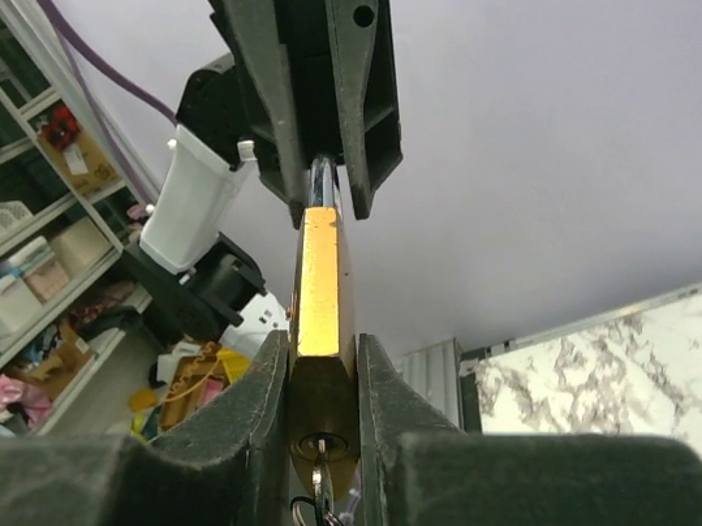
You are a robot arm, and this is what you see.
1. hey which is further back, the spot at pixel (x=0, y=297) or the key at (x=321, y=455)
the spot at pixel (x=0, y=297)
2. Depth estimate for the spot at pixel (x=449, y=67), please.
63 centimetres
3. I want to know how far the key at (x=321, y=455) is from the spot at pixel (x=444, y=149).
62 centimetres
